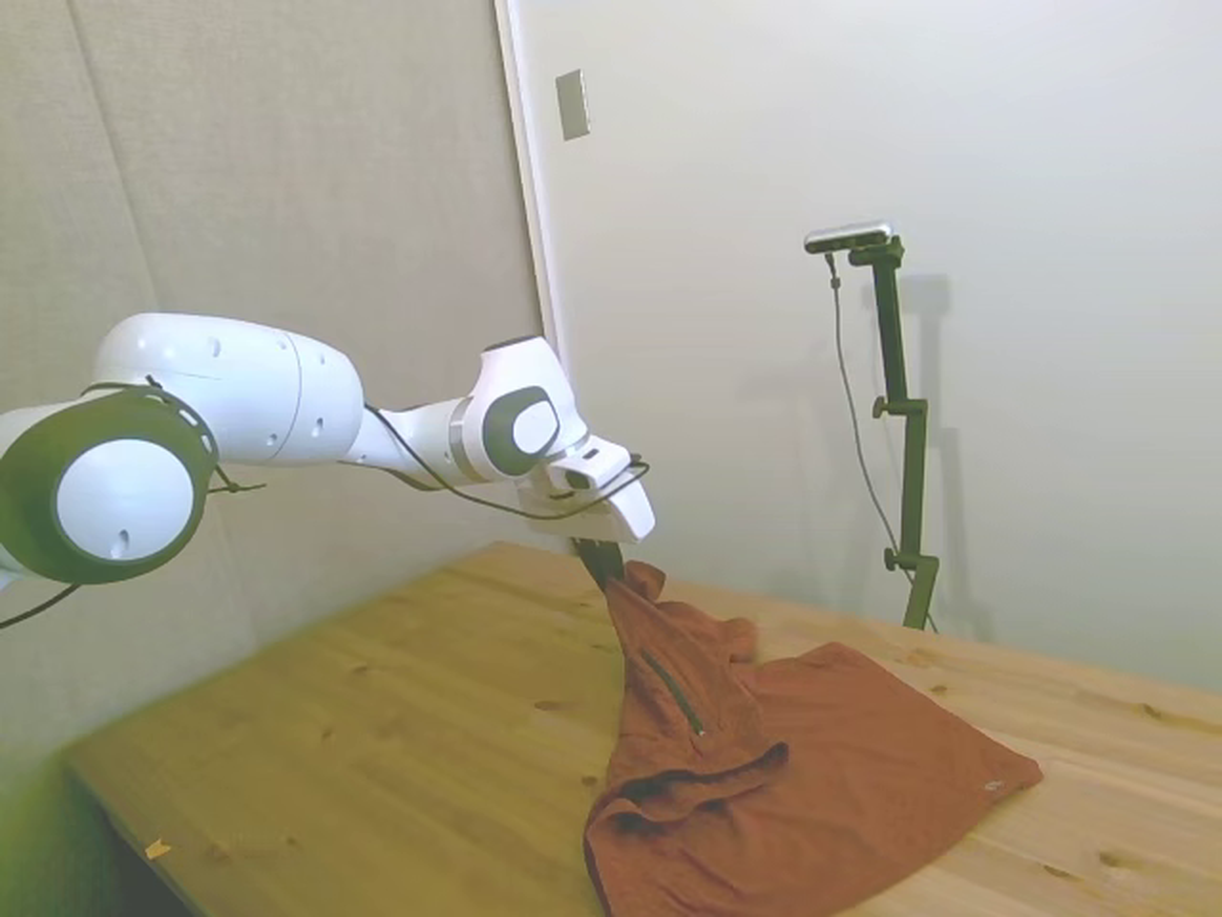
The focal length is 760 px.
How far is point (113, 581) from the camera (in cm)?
43.3
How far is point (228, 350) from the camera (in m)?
0.523
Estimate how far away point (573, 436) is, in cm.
85.3
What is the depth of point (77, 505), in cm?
40.3
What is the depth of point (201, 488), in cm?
45.9
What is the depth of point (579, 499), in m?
0.889
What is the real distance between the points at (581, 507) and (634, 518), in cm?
8.2
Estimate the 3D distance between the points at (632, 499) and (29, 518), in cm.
55.2
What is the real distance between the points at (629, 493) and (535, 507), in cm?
16.7
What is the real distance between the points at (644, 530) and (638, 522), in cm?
1.2
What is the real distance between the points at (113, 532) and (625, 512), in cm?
50.8
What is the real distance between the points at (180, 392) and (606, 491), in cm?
44.1
